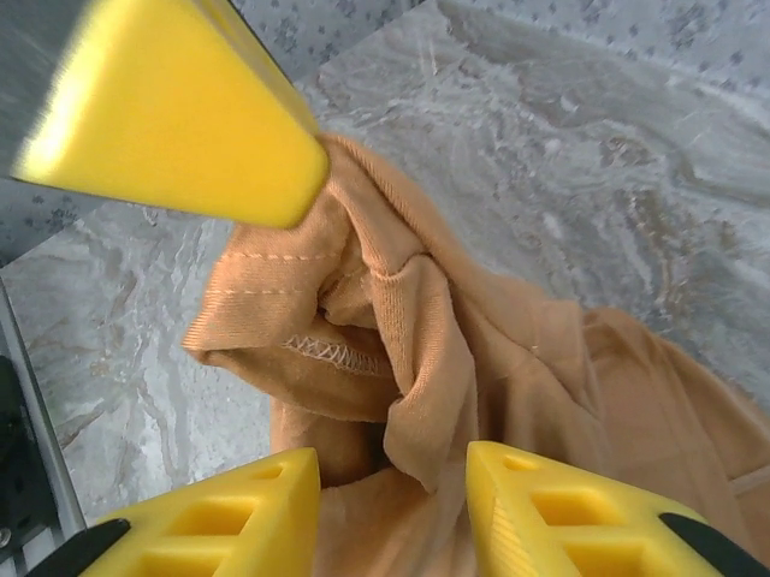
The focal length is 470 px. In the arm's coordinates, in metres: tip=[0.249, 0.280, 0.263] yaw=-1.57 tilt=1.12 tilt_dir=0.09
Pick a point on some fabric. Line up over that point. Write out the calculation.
Fabric: pixel (397, 354)
Spot straight below the gripper: (399, 479)
Error right in the image ≈ 0.004 m
Error up in the image ≈ 0.018 m
Image right, in the arm's axes = (cos(yaw), sin(yaw)) = (cos(-1.57), sin(-1.57)) = (0.001, -1.000)
Image up, in the arm's axes = (-sin(yaw), cos(yaw)) = (1.000, 0.001)
Move = error right * image right + error up * image up = 0.004 * (0.001, -1.000) + 0.018 * (1.000, 0.001) = (0.018, -0.004) m
New position = tip + move = (0.249, 0.280) + (0.018, -0.004) = (0.267, 0.276) m
Length of the move = sqrt(0.018^2 + (-0.004)^2) = 0.018 m
Lined up before moving (within 0.02 m)? 0.018 < 0.02, so yes
